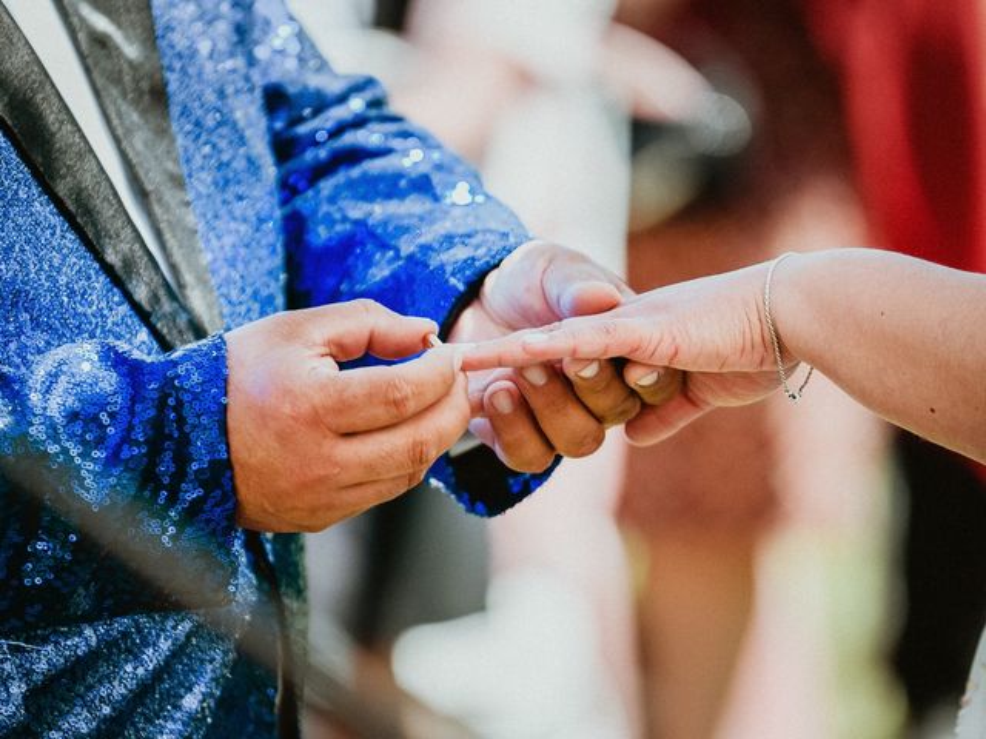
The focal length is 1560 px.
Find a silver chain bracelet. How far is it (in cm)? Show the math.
Pixel: (777, 341)
Endpoints: (771, 262), (792, 402)
Size in pixels = sqrt((792 - 771)**2 + (402 - 262)**2) = 142 px
Real size ~ 6.7 cm
Depth = focal length * real size / size in pixels = 1560 * 6.7 / 142 = 73.6 cm
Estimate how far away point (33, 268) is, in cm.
63.4
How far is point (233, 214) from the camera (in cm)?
75.2
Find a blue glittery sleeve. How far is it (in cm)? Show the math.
Pixel: (389, 228)
Endpoints: (311, 74), (524, 496)
Size in pixels = sqrt((524 - 311)**2 + (496 - 74)**2) = 473 px
Real size ~ 24.2 cm
Depth = focal length * real size / size in pixels = 1560 * 24.2 / 473 = 79.8 cm
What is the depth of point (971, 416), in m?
0.64
